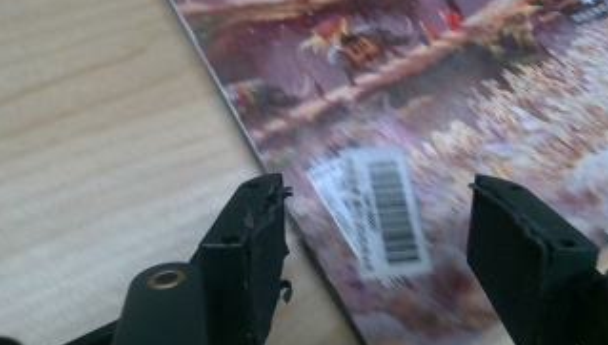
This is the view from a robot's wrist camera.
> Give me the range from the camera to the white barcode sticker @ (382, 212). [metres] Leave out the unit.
0.124
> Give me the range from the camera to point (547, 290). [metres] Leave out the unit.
0.059
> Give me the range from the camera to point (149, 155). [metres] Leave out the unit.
0.129
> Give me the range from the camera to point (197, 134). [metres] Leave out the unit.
0.134
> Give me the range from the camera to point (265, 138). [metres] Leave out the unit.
0.135
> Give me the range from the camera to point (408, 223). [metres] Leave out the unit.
0.123
